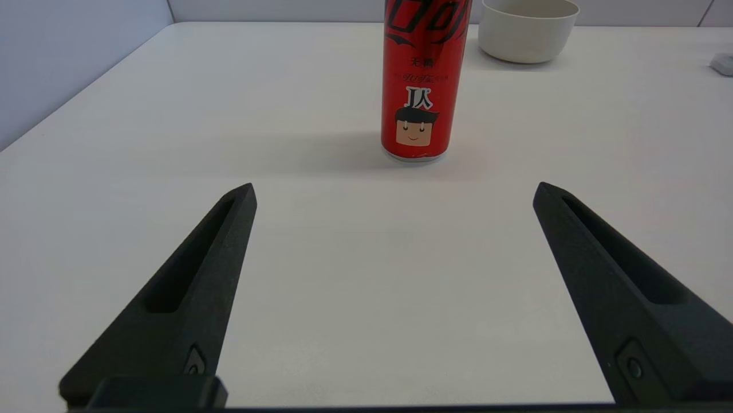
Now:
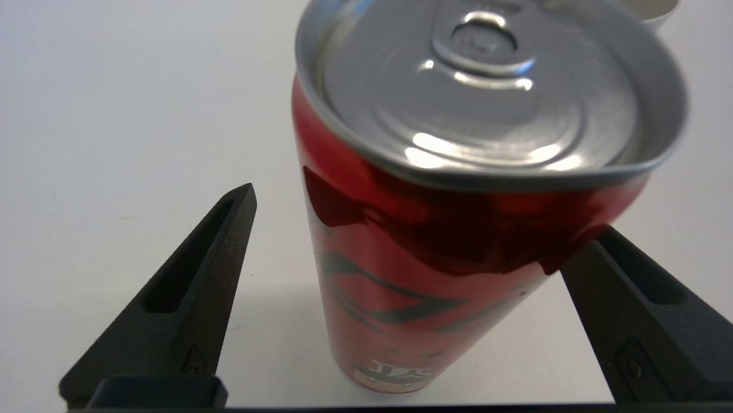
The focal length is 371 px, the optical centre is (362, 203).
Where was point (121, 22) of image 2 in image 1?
[249, 41]
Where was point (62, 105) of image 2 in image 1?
[221, 71]
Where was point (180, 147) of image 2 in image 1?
[290, 86]
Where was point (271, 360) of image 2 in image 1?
[350, 156]
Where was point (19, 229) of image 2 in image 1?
[206, 114]
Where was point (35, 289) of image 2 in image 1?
[219, 133]
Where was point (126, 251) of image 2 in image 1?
[265, 121]
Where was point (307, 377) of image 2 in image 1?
[370, 163]
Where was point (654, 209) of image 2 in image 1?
[587, 108]
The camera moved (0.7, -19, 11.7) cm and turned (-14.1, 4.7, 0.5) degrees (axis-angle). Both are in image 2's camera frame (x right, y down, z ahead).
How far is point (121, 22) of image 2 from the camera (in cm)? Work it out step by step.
In image 1: (249, 41)
Lens distortion: small
Corrected for the turn = (249, 41) rotated by (14.1, -4.7, -0.5) degrees = (191, -90)
Shift in y = -90 − 22 = -112 px
Pixels from centre = -90 − 203 = -293 px
Depth = (focal length × move down − pixels from centre × move ahead) / shift = (371 × (-19) − (-293) × 11.7) / (-112) = (-7049 − (-3428.1)) / (-112) = -3620.9 / (-112) = 32.3 cm
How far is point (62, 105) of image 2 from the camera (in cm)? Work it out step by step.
In image 1: (221, 71)
Lens distortion: small
Corrected for the turn = (221, 71) rotated by (14.1, -4.7, -0.5) degrees = (161, -51)
Shift in y = -51 − 105 = -156 px
Pixels from centre = -51 − 203 = -254 px
Depth = (focal length × move down − pixels from centre × move ahead) / shift = (371 × (-19) − (-254) × 11.7) / (-156) = (-7049 − (-2971.8)) / (-156) = -4077.2 / (-156) = 26.1 cm
